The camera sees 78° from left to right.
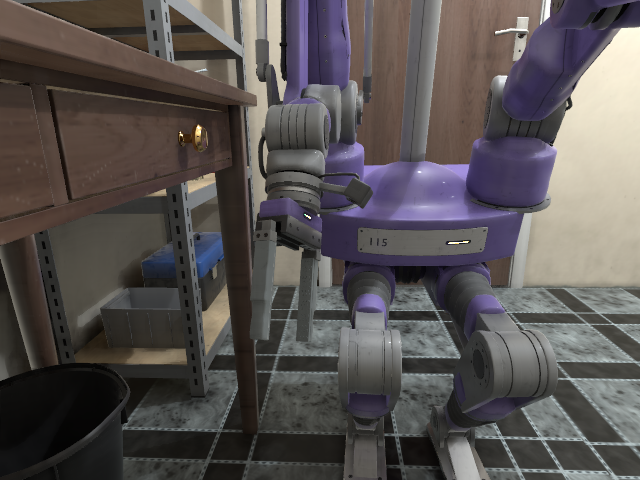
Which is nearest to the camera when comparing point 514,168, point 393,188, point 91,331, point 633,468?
point 514,168

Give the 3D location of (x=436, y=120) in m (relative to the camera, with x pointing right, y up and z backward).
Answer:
(0.468, 0.480, -1.584)

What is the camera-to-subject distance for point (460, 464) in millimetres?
799

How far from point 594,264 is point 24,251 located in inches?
79.25

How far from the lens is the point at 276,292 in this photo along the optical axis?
1.742 metres

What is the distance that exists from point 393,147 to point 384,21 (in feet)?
1.540

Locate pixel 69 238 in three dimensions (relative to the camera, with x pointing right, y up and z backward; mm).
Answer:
(-694, 4, -1092)

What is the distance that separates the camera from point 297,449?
88.7cm

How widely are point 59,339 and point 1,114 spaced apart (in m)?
0.996

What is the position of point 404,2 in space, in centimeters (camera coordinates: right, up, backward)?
(31.6, 88.9, -147.6)

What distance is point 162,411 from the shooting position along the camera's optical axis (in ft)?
3.328

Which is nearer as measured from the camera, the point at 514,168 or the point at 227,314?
the point at 514,168

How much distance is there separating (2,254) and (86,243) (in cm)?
33.6

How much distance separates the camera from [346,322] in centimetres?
146.2

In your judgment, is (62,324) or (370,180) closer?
(370,180)

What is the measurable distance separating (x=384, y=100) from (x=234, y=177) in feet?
3.334

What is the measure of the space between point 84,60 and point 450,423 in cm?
84.7

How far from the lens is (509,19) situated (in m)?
1.473

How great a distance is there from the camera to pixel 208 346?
1126mm

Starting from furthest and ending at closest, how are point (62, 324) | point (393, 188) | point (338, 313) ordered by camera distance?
point (338, 313) → point (62, 324) → point (393, 188)

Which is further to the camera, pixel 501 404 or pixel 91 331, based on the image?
pixel 91 331

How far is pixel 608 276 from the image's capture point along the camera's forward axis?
1.716 m

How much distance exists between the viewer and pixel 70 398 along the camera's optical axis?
769 mm
